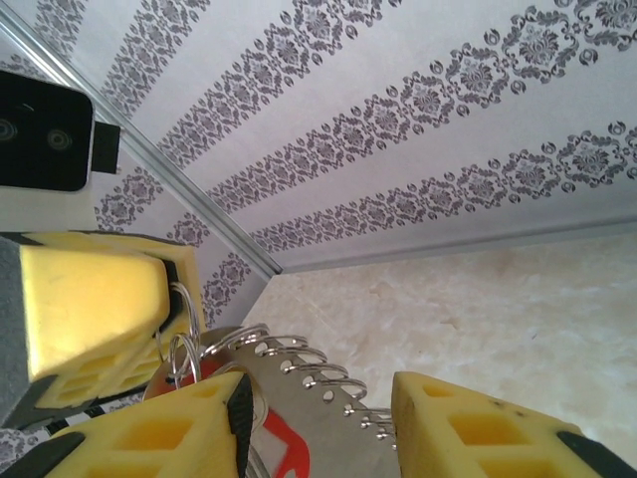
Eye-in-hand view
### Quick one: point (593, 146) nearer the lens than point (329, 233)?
yes

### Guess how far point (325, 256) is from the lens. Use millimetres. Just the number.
806

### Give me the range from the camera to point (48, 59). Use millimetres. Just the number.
708

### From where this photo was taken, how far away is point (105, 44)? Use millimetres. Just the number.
632

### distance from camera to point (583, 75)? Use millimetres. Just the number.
343

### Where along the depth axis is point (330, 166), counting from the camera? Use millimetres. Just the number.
597

